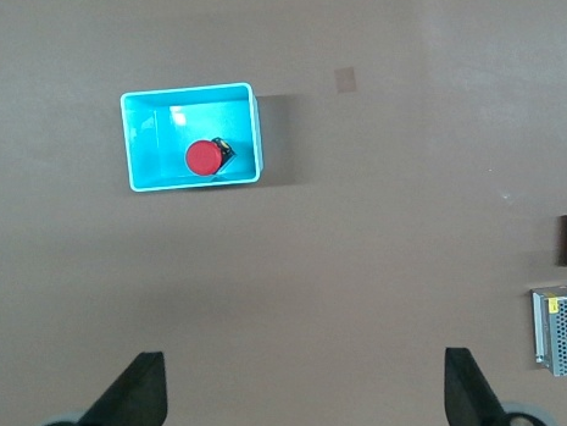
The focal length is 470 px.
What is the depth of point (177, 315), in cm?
60.1
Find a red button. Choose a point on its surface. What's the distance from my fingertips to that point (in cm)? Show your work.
Where the fingertips would meet: pixel (308, 361), depth ~ 16.4 cm
Red button: pixel (203, 158), depth ~ 50.7 cm
Ahead = object depth - fingertip depth = 50.7 - 16.4 = 34.3 cm
Right of the fingertips ~ -13.4 cm
Down from the fingertips ~ -8.8 cm
Straight-line distance = sqrt(ahead**2 + right**2 + down**2) = sqrt(34.3**2 + (-13.4)**2 + (-8.8)**2) = 37.9 cm
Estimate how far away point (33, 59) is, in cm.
57.6
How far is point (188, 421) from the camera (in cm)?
61.2
